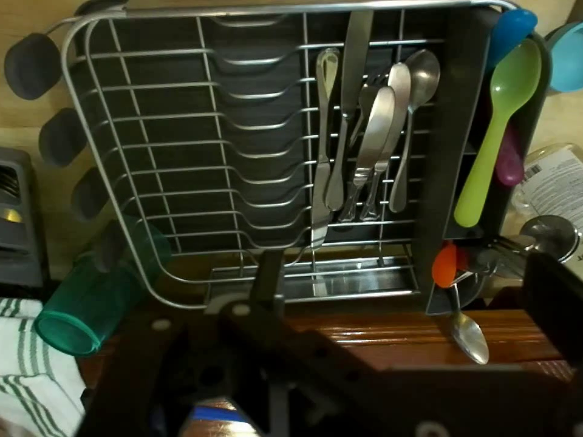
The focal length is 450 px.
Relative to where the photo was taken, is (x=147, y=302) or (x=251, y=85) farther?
(x=147, y=302)

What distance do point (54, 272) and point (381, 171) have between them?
467 mm

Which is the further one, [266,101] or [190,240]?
[190,240]

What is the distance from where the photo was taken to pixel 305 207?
0.51 m

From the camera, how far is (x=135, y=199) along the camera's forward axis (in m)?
0.45

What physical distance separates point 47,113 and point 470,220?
444 mm

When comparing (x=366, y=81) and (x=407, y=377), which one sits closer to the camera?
(x=407, y=377)

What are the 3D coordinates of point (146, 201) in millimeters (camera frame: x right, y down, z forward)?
(-159, -18, 502)

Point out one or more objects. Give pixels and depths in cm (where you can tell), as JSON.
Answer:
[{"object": "wire dish rack", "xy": [217, 127]}, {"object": "lime-green spoon", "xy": [497, 134], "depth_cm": 34.0}, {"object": "orange-ended utensil", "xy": [444, 265], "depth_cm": 38.8}, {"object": "green cup", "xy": [71, 331], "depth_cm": 44.5}, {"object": "dark grey utensil caddy", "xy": [438, 158], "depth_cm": 42.2}]

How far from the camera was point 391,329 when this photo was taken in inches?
20.36

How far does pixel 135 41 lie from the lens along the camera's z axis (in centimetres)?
39.6

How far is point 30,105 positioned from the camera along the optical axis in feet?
1.59

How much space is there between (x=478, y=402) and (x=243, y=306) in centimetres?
6.0

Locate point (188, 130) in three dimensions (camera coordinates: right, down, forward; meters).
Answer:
(-0.102, -0.088, 0.450)

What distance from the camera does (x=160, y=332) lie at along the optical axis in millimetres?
105

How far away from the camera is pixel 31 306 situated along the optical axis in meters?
0.51

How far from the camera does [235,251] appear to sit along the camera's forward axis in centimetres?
55.3

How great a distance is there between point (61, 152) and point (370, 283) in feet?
1.15
